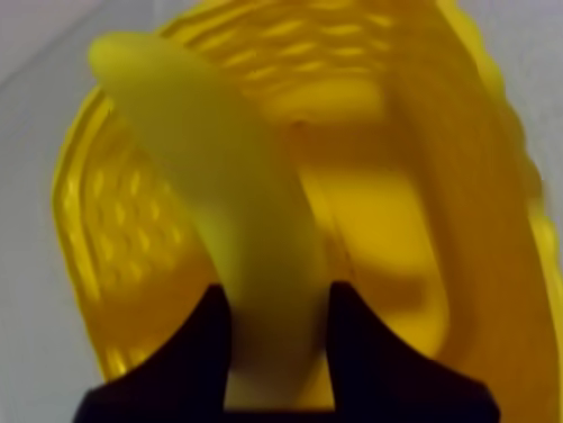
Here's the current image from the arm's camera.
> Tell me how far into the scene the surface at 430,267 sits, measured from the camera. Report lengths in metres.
0.234 metres
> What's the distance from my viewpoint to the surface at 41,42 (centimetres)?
33.2 centimetres
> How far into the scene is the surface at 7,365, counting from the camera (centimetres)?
36.5 centimetres
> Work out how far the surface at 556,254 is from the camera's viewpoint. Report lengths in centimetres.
11.5 centimetres
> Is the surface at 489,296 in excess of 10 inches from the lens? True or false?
false
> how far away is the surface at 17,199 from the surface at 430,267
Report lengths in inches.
13.7 inches
